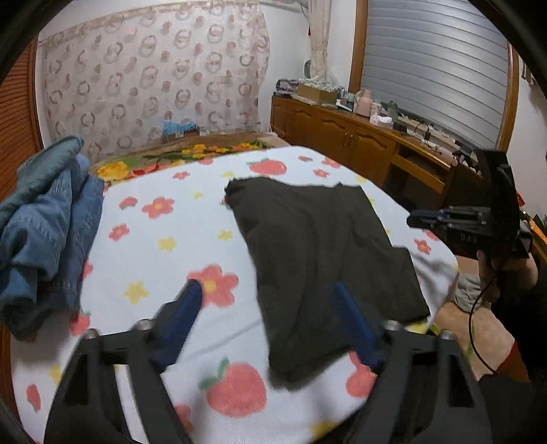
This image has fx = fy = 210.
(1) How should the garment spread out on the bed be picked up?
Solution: It should be pinched gently at a fold or edge and lifted slowly, so that the fabric does not snag and the sheet beneath is not pulled along.
(2) Could you estimate how far the flowered bed sheet at x=164, y=239 is from the camera? Tell me briefly.
Solution: Estimated at 0.244 metres.
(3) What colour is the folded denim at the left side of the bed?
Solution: The folded denim is blue.
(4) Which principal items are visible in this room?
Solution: The view includes a bed with a patterned sheet, a dark garment, folded denim, a wooden cabinet, a curtain, a window blind and black gripper parts.
(5) What is the distance between the camera and the surface at x=283, y=330? Tell me briefly.
Solution: The surface at x=283, y=330 sits about 0.157 metres away.
(6) Tell me how far into the scene the wooden cabinet at x=359, y=143 sits, measured from the camera. Tell me briefly.
Solution: Looks like 1.311 metres.
